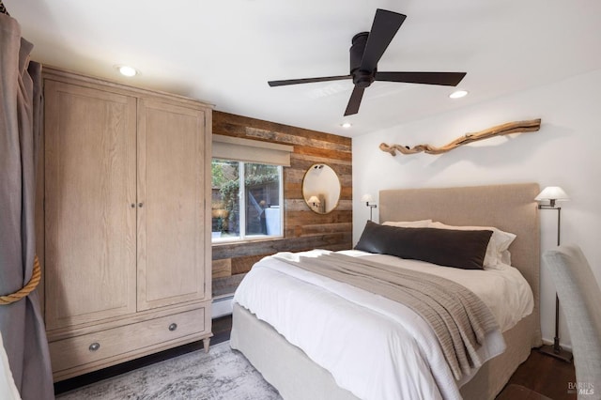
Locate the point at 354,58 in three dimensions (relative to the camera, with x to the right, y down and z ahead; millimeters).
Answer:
(348, -911, 1714)

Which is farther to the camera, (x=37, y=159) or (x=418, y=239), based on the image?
(x=418, y=239)

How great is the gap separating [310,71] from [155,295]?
7.21ft

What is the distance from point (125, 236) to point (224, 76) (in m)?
1.52

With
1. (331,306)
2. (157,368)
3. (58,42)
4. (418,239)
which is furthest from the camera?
(418,239)

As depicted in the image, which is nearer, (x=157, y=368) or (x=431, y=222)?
(x=157, y=368)

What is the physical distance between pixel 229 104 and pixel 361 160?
2.17 m

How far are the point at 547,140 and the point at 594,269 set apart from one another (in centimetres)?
116

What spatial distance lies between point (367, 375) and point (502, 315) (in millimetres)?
1237

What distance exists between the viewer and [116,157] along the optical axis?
201 cm

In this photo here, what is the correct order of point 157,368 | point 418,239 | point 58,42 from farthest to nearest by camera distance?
point 418,239 → point 157,368 → point 58,42

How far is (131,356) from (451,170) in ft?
11.7

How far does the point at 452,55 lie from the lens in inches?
77.3

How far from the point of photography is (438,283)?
1714mm

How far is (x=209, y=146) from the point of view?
7.95ft

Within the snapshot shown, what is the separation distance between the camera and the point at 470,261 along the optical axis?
2219 millimetres

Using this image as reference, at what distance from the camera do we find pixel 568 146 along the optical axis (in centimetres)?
231

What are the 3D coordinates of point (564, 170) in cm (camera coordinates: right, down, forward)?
(231, -26, 233)

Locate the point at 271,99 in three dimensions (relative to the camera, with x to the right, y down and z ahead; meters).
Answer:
(-0.29, -1.04, 2.74)

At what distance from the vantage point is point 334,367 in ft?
4.40

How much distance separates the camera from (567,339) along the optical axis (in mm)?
2275

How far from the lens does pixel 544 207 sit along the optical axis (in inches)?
95.0
